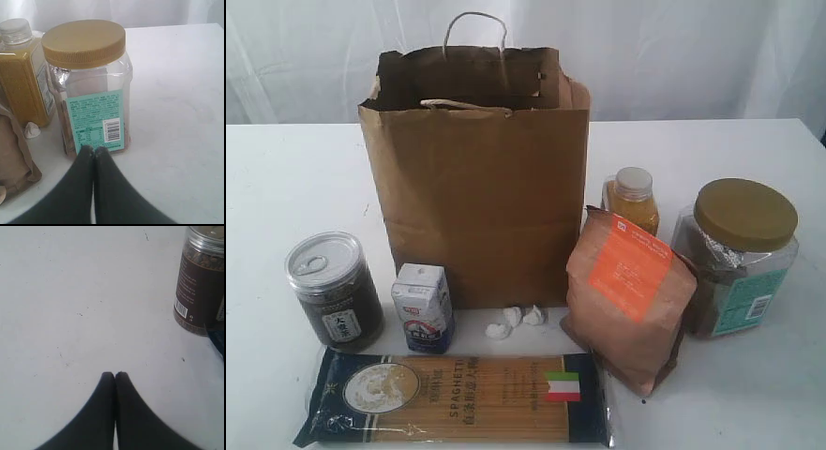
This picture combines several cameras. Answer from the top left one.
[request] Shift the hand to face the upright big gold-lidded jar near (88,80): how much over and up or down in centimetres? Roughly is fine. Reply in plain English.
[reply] To center the upright big gold-lidded jar near (88,80) on the tool axis, the gripper moves 0 cm to the left and 1 cm up.
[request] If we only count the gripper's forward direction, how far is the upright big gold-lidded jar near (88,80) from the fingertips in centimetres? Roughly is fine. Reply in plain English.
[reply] The approach-axis offset between the TCP and the upright big gold-lidded jar near (88,80) is 13 cm.
